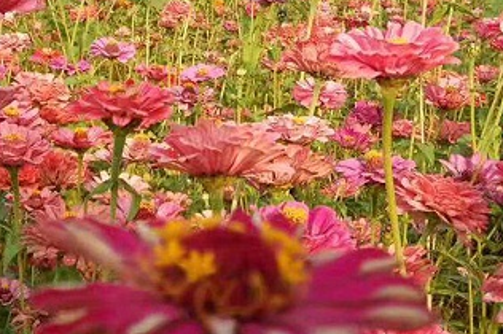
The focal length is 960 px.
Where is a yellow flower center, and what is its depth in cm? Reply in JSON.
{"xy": [228, 267], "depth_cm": 23.0}
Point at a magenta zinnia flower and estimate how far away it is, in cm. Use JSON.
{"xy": [225, 295], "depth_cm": 22.7}
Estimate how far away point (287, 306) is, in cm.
23.2
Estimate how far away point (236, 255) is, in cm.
23.2
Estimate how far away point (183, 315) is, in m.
0.227
